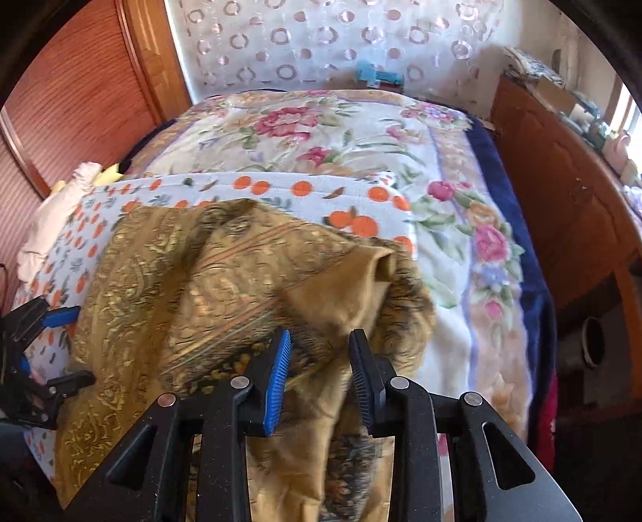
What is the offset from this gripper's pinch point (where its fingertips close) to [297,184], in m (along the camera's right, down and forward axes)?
(-0.021, -0.117, 0.082)

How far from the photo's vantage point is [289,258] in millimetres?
138

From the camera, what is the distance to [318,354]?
11.4 centimetres

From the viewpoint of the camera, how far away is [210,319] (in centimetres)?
11.6

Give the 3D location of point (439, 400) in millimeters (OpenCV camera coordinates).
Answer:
(39, 41, 68)

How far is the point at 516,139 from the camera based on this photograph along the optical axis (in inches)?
39.22

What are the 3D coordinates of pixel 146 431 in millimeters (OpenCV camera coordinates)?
(-51, 46, 50)

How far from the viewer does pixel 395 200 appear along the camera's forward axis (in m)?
0.195

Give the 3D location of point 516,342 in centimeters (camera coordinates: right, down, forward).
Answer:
(37.3, 12.8, 35.8)

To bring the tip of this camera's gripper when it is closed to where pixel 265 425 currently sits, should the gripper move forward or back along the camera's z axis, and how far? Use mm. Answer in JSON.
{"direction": "back", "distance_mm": 67}

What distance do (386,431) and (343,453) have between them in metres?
0.063

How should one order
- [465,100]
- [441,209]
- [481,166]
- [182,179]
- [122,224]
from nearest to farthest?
[122,224], [182,179], [441,209], [481,166], [465,100]

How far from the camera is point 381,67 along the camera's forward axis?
3.991 feet

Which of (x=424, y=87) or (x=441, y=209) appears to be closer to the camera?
(x=441, y=209)

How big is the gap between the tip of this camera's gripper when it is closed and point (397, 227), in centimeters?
10.2

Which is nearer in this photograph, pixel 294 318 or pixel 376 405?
pixel 376 405

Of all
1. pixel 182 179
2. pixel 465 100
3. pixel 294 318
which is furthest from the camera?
pixel 465 100

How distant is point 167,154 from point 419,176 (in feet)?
2.792

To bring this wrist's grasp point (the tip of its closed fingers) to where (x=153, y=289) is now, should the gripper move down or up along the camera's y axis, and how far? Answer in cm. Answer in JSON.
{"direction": "up", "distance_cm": 2.6}

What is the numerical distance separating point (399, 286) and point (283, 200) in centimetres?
12.2

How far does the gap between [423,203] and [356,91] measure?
764 millimetres

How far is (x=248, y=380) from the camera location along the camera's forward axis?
0.075 meters

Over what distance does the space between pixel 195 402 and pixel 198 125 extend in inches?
43.58

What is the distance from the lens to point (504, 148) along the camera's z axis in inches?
45.04

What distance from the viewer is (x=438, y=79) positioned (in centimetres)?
115.6

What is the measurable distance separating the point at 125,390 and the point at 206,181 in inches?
8.16

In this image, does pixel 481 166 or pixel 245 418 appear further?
pixel 481 166
